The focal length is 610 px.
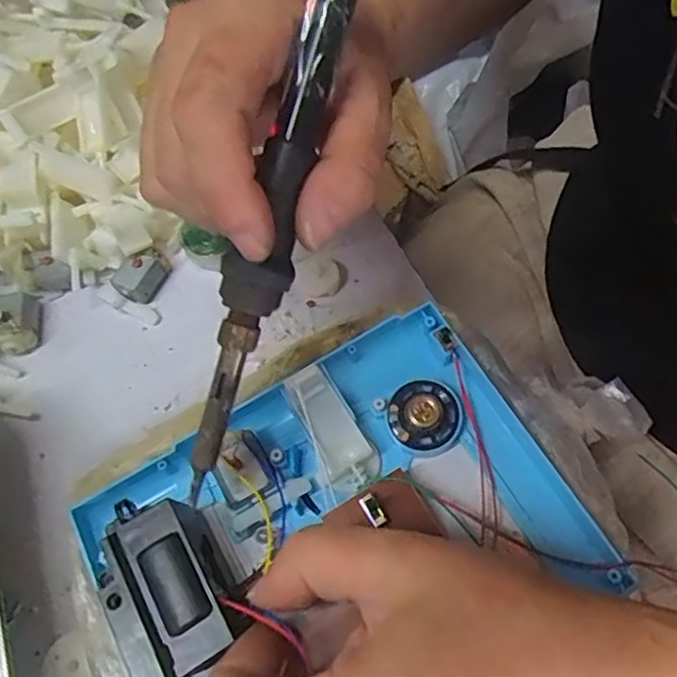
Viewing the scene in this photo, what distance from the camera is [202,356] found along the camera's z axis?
12.09 inches

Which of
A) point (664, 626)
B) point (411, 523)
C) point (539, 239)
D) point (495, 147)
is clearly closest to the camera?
point (664, 626)

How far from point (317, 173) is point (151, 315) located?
160 millimetres

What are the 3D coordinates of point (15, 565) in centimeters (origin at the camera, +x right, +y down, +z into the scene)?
(-13.5, 9.5, 27.4)

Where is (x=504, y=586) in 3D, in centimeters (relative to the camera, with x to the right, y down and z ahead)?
(4.5, 6.6, 16.5)

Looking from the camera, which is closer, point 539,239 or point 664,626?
point 664,626

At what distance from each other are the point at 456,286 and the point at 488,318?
0.03 m

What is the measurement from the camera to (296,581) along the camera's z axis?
0.19 m

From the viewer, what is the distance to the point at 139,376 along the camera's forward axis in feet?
1.00

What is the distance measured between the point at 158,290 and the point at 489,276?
0.636 feet

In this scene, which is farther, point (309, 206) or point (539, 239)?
point (539, 239)

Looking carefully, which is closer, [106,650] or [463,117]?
[106,650]

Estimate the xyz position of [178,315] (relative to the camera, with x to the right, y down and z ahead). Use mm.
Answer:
(-80, -12, 315)

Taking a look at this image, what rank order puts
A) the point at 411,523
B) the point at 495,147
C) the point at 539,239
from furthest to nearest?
the point at 495,147 → the point at 539,239 → the point at 411,523

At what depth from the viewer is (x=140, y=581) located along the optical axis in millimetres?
202

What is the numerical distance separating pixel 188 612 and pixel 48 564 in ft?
0.37

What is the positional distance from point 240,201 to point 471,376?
0.13 m

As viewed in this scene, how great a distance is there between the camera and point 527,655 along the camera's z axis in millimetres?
153

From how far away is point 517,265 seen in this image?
1.218ft

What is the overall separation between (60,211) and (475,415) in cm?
22.6

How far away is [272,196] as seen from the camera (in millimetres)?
189

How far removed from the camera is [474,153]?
1.743ft

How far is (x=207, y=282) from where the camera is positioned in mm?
320
